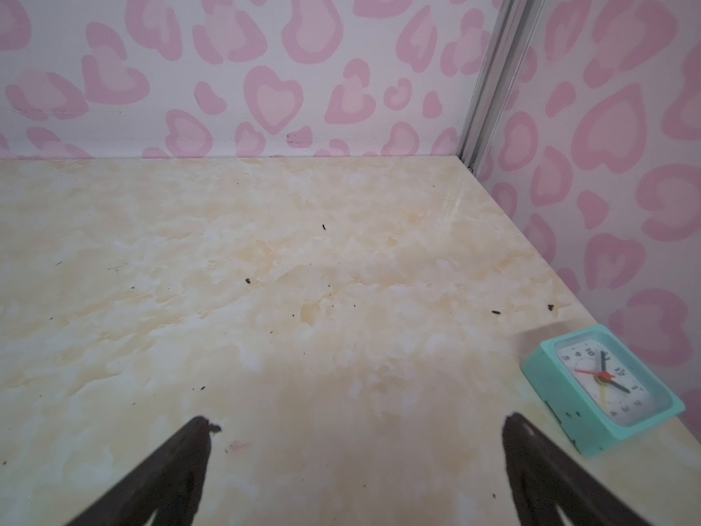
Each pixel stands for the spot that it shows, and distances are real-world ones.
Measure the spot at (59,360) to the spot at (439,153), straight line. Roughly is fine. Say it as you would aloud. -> fifty centimetres
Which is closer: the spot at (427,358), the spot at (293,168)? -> the spot at (427,358)
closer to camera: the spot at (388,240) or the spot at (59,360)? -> the spot at (59,360)
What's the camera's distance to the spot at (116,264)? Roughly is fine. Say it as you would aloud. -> twenty-five centimetres
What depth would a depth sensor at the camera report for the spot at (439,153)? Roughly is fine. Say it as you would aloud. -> forty-eight centimetres
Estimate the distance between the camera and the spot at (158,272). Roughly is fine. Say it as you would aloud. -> twenty-five centimetres
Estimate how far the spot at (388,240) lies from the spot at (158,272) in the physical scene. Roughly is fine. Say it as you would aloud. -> twenty-one centimetres
